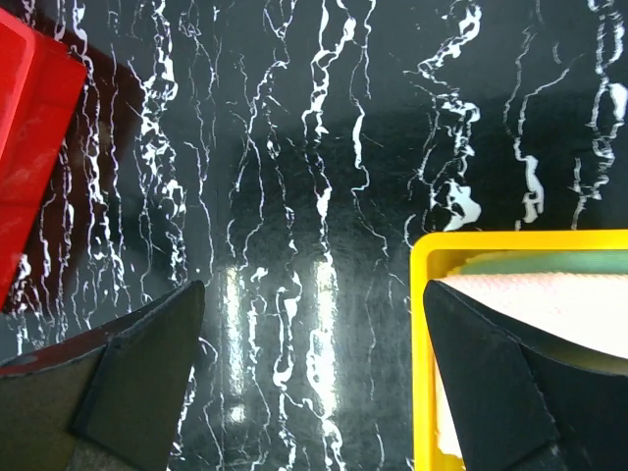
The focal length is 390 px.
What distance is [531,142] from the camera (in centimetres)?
29.9

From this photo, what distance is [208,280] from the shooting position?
427 mm

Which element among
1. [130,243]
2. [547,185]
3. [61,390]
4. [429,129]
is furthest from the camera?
[130,243]

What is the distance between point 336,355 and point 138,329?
0.29m

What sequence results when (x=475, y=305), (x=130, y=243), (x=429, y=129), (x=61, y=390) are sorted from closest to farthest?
(x=61, y=390) → (x=475, y=305) → (x=429, y=129) → (x=130, y=243)

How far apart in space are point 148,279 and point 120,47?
288mm

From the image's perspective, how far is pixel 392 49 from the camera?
0.34m

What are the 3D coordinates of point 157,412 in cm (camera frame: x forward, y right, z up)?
(10.5, -4.4, -4.8)

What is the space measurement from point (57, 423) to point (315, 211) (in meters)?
0.32

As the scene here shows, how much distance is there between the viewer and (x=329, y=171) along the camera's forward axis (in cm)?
36.7

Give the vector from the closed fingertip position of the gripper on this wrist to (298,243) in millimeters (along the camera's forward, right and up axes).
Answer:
(232, -17, 15)

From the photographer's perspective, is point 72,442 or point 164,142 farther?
point 164,142

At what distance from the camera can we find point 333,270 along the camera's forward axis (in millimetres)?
368

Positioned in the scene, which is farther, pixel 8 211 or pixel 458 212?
pixel 8 211

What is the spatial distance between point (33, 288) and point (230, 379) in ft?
1.16

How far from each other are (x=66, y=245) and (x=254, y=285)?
30.5cm

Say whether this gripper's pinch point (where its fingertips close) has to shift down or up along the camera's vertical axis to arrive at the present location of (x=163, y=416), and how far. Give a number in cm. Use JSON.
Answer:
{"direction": "down", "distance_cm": 3.2}

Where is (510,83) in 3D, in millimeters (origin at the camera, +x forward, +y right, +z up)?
(303, 154, 124)

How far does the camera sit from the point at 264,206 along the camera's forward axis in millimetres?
396

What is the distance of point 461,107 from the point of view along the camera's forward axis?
0.32 meters

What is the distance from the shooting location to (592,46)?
0.28 m

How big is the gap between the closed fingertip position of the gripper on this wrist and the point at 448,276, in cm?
16.0

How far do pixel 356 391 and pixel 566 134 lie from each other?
280 mm

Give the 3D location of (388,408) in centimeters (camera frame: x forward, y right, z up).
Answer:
(35.1, 6.4, -15.5)

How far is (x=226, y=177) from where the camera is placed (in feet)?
1.36

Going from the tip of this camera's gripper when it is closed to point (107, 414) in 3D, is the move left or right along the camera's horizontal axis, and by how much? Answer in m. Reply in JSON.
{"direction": "left", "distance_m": 0.043}

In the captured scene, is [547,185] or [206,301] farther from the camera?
[206,301]
